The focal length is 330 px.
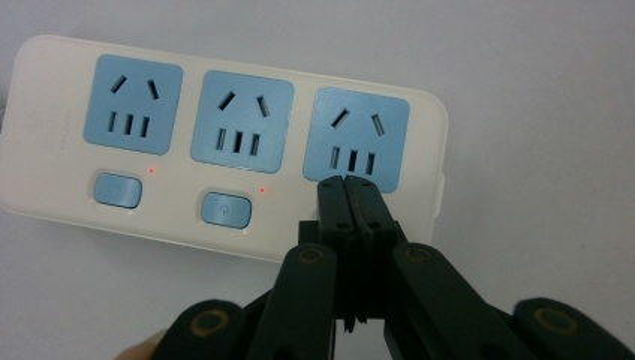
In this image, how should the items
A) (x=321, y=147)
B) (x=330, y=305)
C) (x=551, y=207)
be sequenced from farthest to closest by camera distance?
(x=551, y=207), (x=321, y=147), (x=330, y=305)

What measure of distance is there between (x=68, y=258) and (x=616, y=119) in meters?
0.258

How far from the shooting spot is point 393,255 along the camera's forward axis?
7.1cm

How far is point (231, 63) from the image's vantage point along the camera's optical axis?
12.1 centimetres

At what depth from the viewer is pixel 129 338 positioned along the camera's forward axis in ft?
0.484

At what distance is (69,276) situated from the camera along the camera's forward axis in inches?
5.91

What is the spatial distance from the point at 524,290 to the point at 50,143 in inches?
8.01

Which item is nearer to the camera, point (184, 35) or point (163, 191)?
point (163, 191)

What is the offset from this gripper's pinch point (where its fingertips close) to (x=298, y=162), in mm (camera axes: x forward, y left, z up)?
(4, 16, 14)

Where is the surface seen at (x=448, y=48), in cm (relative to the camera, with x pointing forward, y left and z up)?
(14.8, -6.0, 6.0)

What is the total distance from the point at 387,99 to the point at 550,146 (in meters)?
0.084

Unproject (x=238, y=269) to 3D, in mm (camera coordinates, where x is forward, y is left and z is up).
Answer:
(147, 36, -40)

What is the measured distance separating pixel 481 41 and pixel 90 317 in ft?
0.722

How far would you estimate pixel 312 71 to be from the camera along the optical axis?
0.493 ft

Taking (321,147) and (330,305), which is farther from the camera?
(321,147)

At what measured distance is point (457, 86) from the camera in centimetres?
14.7

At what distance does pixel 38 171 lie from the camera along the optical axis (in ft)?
0.402

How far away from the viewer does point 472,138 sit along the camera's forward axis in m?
0.146

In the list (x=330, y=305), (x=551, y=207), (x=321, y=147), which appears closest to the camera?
(x=330, y=305)

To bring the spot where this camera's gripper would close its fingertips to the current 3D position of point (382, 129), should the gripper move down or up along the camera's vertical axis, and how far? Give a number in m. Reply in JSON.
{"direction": "up", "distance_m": 0.026}

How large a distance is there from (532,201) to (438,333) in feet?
0.395

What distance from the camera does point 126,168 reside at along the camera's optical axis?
0.396 ft

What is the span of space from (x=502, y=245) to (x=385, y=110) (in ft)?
0.270

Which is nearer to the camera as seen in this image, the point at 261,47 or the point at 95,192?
the point at 95,192

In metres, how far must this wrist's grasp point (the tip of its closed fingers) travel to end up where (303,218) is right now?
0.016

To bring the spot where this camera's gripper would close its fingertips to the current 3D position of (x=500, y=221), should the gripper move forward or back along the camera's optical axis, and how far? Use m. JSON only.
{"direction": "forward", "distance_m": 0.030}

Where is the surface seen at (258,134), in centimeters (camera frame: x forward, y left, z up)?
(11.9, 2.2, 1.7)
